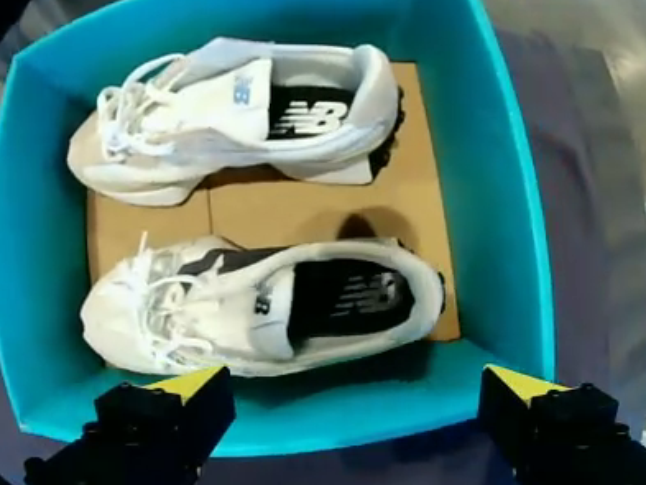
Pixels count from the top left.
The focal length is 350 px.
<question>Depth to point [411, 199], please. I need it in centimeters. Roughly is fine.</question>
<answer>30 centimeters</answer>
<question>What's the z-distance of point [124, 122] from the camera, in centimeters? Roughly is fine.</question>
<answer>20 centimeters</answer>
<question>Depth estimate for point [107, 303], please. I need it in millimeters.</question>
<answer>224 millimeters</answer>
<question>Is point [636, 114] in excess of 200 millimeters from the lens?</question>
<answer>yes</answer>
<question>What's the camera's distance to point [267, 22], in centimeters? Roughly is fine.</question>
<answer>23 centimeters</answer>
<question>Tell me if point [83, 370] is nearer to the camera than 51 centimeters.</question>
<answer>yes</answer>
